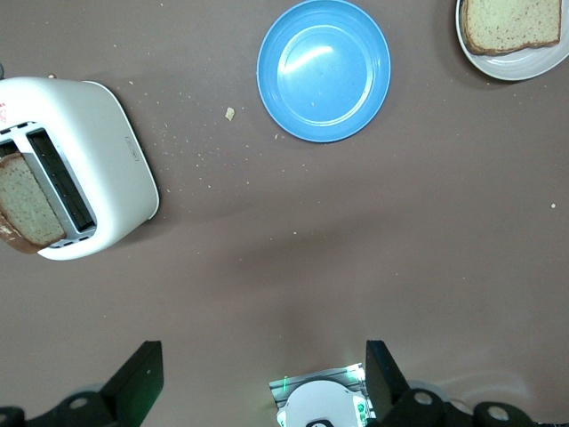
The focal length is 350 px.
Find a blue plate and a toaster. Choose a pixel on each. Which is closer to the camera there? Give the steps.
Blue plate: pixel (324, 62), depth ≈ 51.9 cm
Toaster: pixel (69, 128), depth ≈ 40.0 cm
Compare the depths: 40.0 < 51.9
Closer to the camera: toaster
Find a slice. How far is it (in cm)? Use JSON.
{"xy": [30, 226], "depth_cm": 38.2}
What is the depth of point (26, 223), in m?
0.378
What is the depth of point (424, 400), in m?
0.101
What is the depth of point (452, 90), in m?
0.543
